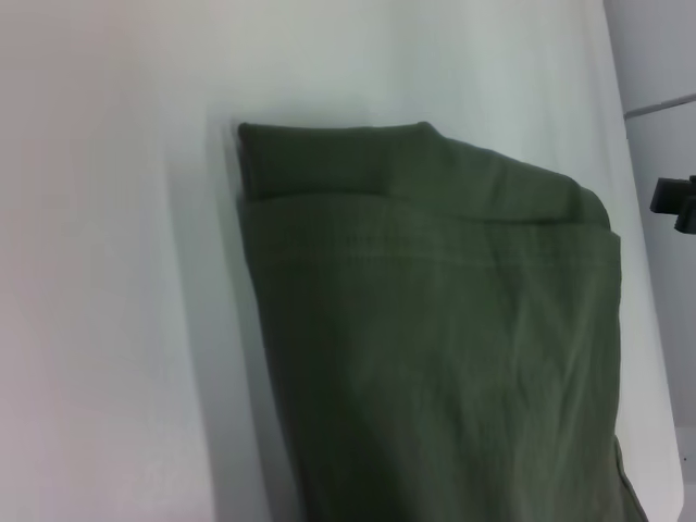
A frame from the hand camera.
Operator: Point (630, 157) farther than point (208, 191) by?
Robot: 523 mm
Operator: Point (648, 306) farther than point (126, 150) by?
Robot: 499 mm
Operator: Point (606, 38) farther than point (588, 104) by?
Robot: 142 mm
Operator: How far is point (606, 38) to point (648, 306)?
Robot: 310 mm
Operator: Tell me the distance from the camera to point (687, 46).
Robot: 753 mm
